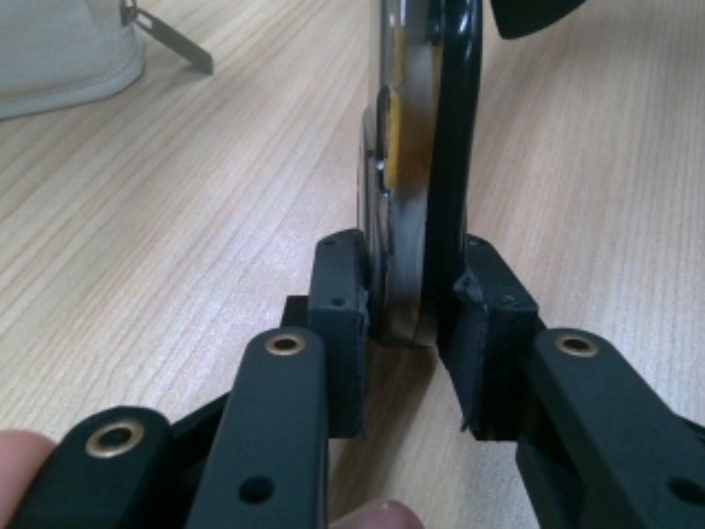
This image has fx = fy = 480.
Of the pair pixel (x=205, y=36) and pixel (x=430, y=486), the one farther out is pixel (x=205, y=36).
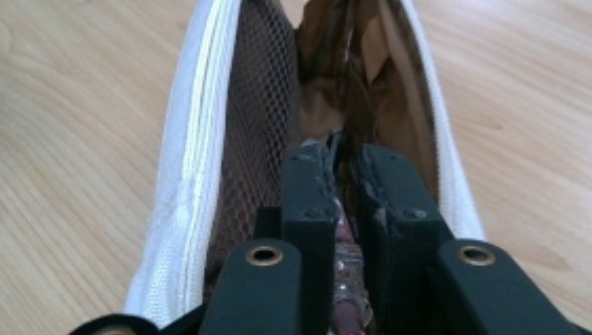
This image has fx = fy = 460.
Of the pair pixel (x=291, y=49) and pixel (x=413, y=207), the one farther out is pixel (x=291, y=49).
